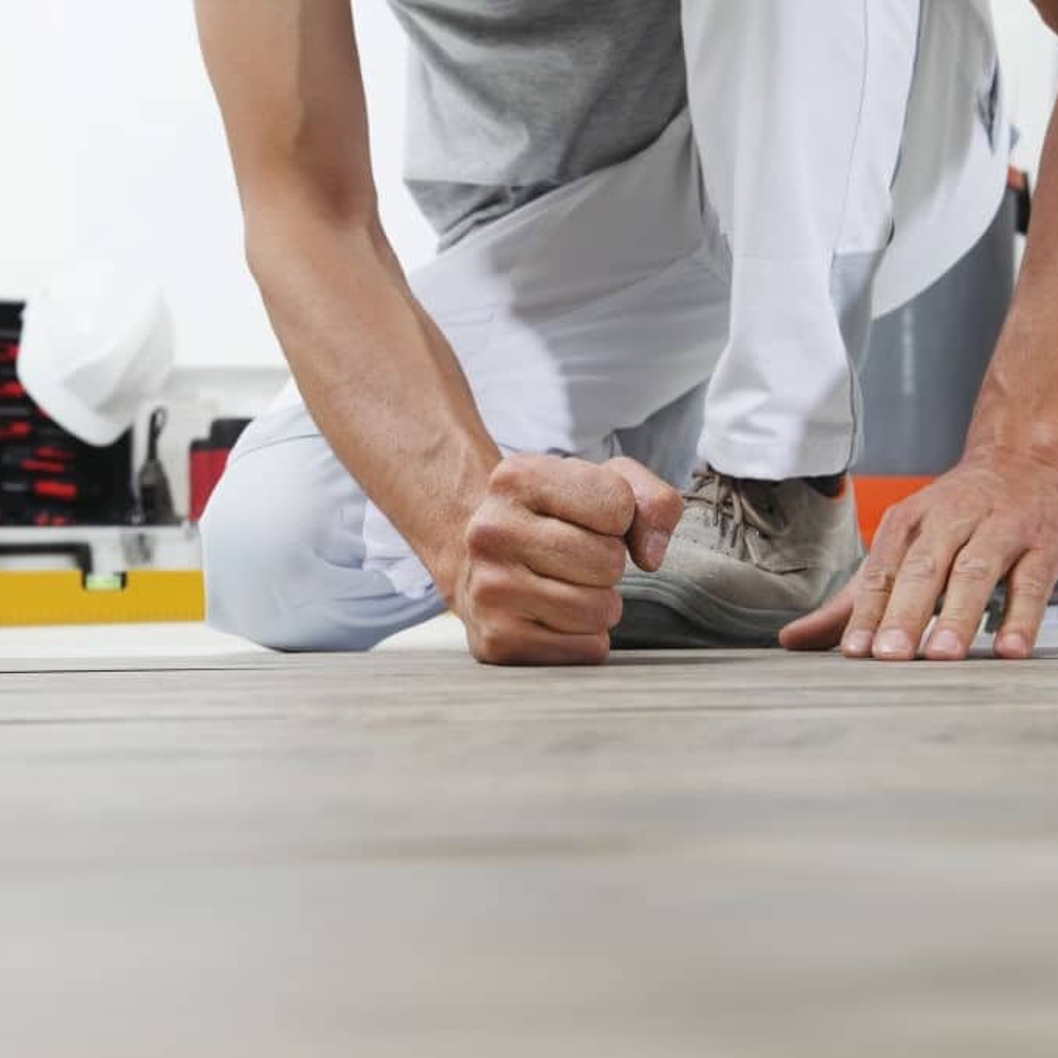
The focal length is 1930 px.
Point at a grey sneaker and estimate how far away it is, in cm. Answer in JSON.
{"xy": [742, 565], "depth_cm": 106.4}
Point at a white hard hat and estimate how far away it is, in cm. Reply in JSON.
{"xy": [95, 349], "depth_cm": 264.4}
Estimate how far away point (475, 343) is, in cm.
142.9
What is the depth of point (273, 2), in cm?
113.2
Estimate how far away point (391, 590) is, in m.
1.379
